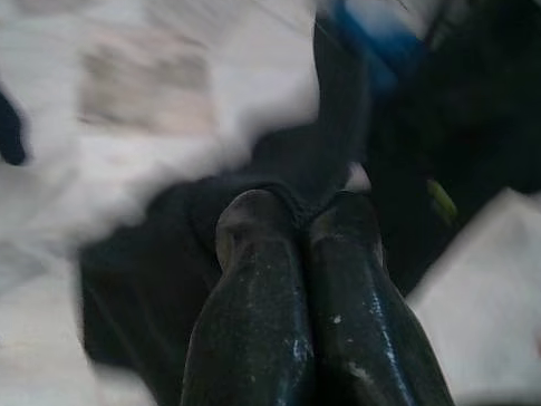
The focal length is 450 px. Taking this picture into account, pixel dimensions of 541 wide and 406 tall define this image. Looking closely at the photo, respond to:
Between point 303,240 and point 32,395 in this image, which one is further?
point 32,395

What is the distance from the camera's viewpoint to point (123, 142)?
0.95 meters

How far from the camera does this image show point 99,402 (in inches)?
29.05

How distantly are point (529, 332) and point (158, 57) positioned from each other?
0.98 meters

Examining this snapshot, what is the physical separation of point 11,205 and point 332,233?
95.4 cm

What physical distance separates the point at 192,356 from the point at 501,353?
0.92m

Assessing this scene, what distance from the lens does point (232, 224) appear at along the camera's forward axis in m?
0.08

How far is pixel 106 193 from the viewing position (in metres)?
0.89

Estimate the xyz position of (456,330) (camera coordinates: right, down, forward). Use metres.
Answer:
(0.345, 0.238, 0.839)

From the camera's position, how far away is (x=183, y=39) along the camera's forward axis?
3.588 feet

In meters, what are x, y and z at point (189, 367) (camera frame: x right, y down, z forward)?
(-0.011, 0.022, 0.059)

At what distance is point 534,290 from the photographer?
0.89 m

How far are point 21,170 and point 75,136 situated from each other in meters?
0.13

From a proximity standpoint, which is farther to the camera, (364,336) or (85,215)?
(85,215)

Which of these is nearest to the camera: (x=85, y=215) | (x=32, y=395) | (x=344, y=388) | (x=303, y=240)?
(x=344, y=388)

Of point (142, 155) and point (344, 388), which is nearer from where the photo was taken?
point (344, 388)

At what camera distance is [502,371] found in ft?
2.69

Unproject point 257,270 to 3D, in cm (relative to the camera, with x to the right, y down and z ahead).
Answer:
(-0.2, 1.0, 6.5)

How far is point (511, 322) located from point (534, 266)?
0.13 meters

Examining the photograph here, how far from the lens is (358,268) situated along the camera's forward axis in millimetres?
66

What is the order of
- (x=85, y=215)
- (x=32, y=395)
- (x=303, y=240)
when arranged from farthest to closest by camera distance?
(x=85, y=215) → (x=32, y=395) → (x=303, y=240)

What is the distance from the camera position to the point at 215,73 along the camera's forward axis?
3.449ft

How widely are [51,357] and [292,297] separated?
843mm
